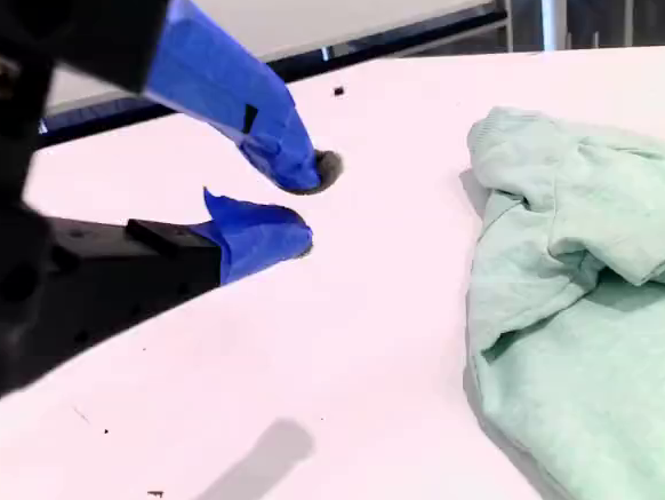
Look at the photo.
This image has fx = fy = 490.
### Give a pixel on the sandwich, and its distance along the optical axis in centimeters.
I can't answer that: there isn't a sandwich in the photo.

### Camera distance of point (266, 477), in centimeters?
14.6 centimetres

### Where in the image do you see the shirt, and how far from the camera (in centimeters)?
(587, 303), 17.9 centimetres

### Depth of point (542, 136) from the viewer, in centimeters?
28.0 centimetres

